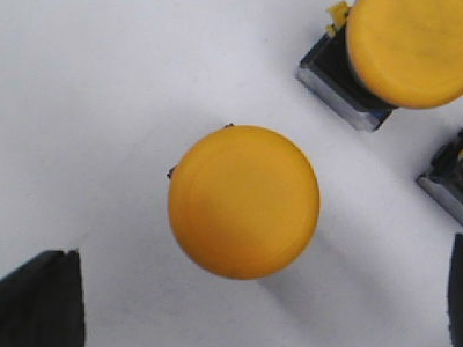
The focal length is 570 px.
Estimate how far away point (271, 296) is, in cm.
21.6
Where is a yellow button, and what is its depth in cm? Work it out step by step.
Location: (244, 197)
Edges: (243, 126), (243, 278)
Apparent size = 278 - 126 = 152 px
Real size ≈ 3.7 cm
Depth = focal length · real size / apparent size = 570 · 3.7 / 152 = 13.9 cm
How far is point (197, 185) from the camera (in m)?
0.138
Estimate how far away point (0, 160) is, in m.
0.206
